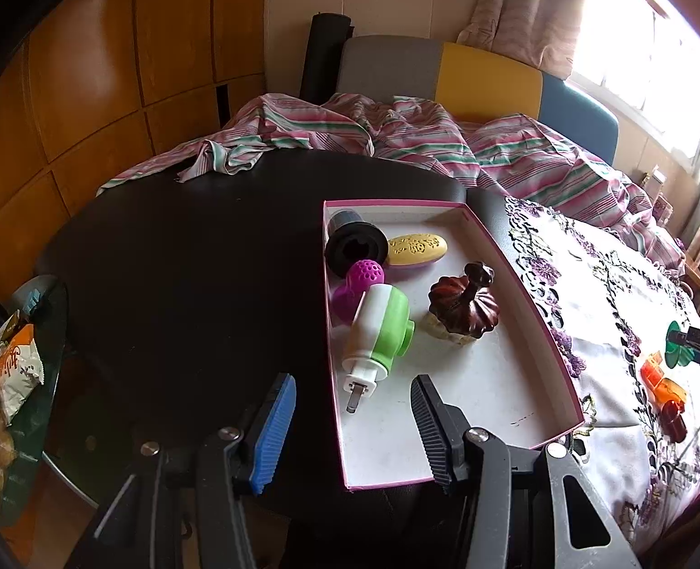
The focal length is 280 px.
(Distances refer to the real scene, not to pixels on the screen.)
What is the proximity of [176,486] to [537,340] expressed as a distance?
27.3cm

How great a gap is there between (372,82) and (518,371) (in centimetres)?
104.4

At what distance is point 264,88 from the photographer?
1.15m

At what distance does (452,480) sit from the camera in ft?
0.19

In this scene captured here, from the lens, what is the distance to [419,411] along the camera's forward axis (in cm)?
9.6

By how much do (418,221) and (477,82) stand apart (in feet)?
2.66

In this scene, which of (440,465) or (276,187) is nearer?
(440,465)

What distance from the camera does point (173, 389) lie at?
0.620 ft

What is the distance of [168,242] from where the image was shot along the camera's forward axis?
0.33 m

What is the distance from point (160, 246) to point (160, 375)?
8.12 inches

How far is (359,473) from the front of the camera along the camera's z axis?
15.1cm

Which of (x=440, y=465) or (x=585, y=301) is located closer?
(x=440, y=465)

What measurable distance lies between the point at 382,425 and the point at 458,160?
2.060ft

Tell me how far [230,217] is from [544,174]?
72.6cm

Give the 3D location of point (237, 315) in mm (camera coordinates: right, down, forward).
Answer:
(-106, 28, 246)

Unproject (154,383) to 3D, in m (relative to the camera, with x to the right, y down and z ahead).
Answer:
(-0.173, 0.083, 0.190)

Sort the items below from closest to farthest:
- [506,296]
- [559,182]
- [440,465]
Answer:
[440,465] < [506,296] < [559,182]

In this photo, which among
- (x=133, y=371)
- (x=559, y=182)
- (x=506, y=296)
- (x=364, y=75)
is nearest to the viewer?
(x=133, y=371)

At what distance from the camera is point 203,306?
25.3cm

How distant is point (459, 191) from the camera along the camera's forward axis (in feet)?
1.48

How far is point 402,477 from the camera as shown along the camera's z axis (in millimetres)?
149

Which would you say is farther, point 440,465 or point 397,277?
point 397,277

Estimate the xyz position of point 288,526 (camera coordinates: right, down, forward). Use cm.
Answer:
(-4.1, 15.5, 12.7)
